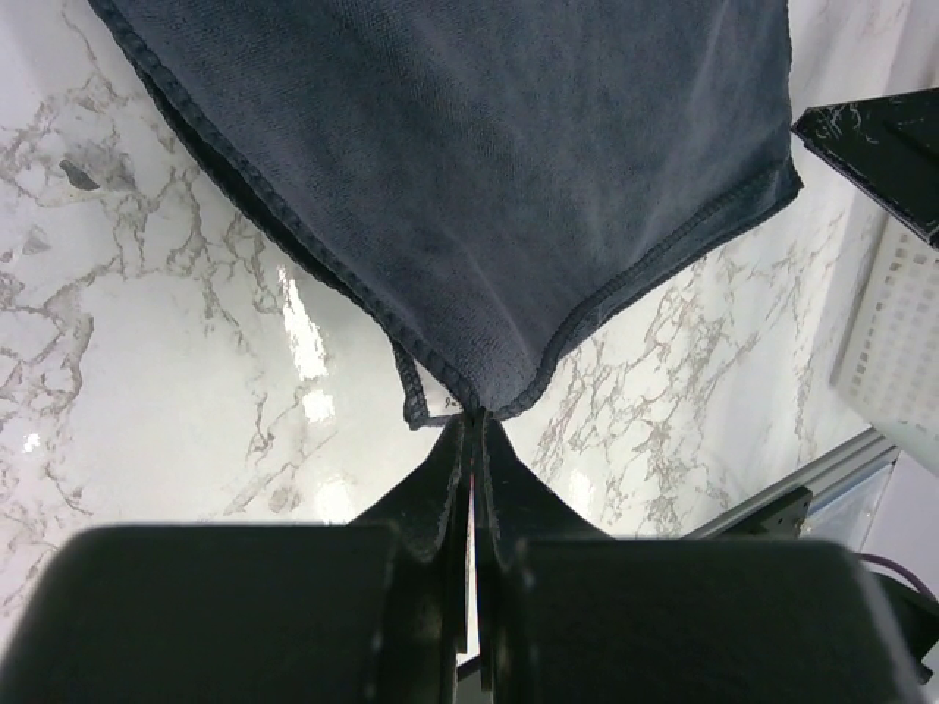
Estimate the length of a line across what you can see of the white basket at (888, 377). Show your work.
True size ≈ 15.5 cm
Edges: (887, 228), (887, 434)
Size in pixels = 434 - 228 = 206 px
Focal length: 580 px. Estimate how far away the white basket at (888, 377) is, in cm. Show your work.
Distance = focal length × true size / size in pixels = 580 × 15.5 / 206 = 43.6 cm
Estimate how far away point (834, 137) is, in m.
0.254
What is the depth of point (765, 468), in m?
0.477
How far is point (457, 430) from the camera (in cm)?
12.7
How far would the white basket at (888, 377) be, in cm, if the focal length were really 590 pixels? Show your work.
Distance = focal length × true size / size in pixels = 590 × 15.5 / 206 = 44.4 cm
